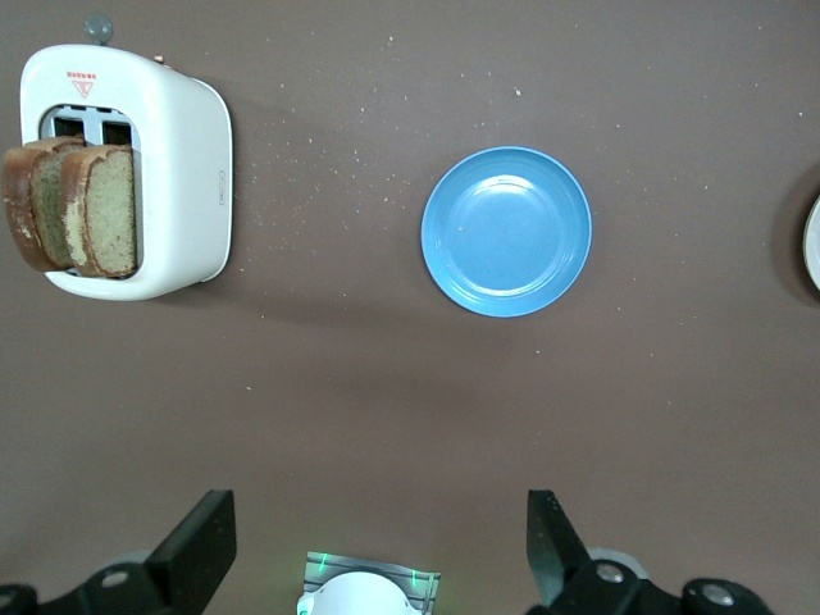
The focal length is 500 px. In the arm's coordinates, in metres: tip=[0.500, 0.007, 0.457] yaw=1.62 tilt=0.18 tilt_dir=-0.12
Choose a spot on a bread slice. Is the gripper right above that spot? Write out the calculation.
Bread slice: pixel (32, 165)
Where the gripper would land: (416, 265)
Error right in the picture ≈ -0.284 m
Error up in the picture ≈ 0.120 m
Picture right, in the arm's axes = (cos(yaw), sin(yaw)) = (cos(1.62), sin(1.62)) = (-0.049, 0.999)
Picture up, in the arm's axes = (-sin(yaw), cos(yaw)) = (-0.999, -0.049)
Move = error right × picture right + error up × picture up = -0.284 × (-0.049, 0.999) + 0.120 × (-0.999, -0.049) = (-0.106, -0.290) m
New position = tip + move = (0.500, 0.007) + (-0.106, -0.290) = (0.394, -0.283) m
Length of the move = √((-0.106)² + (-0.290)²) = 0.309 m
Lined up (within 0.02 m)? 0.309 ≥ 0.02, so no
